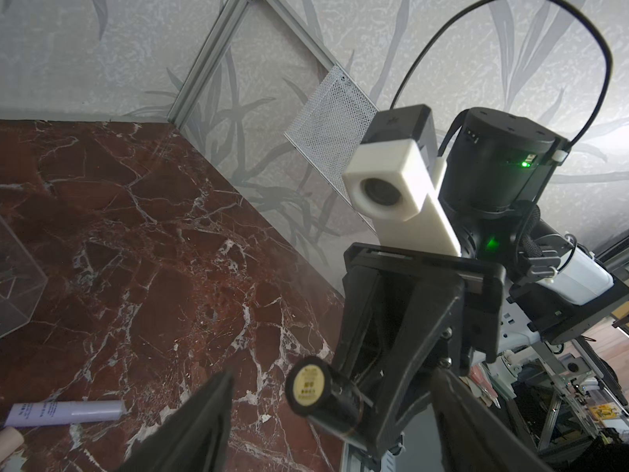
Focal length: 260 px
Q1. What's the camera depth reading for pixel (x=48, y=173)?
A1. About 41 centimetres.

Q2. Tell me the distance between pixel (x=146, y=173) and pixel (x=357, y=34).
A2. About 54 centimetres.

Q3. How far away from the viewer does pixel (x=386, y=92) sit?
A3. About 63 centimetres.

Q4. What margin of depth does pixel (x=626, y=150) have over pixel (x=448, y=362)?
A4. About 40 centimetres.

Q5. Pixel (x=622, y=258) is how far from the camera?
A5. About 57 centimetres.

